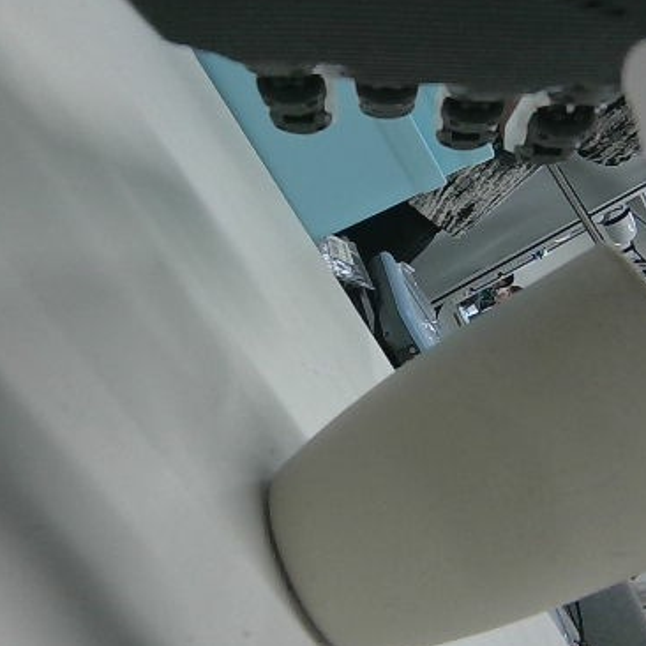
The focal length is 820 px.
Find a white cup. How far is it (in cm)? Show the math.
Pixel: (549, 456)
Edge pixels: (426, 355), (572, 599)
Size in the image = √((572 - 426)² + (599 - 355)²) = 284 px
Actual size ≈ 6.5 cm
Distance = focal length × actual size / size in the image = 820 × 6.5 / 284 = 18.8 cm
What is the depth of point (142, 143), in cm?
27.1
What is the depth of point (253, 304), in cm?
29.6
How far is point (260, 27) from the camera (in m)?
0.09
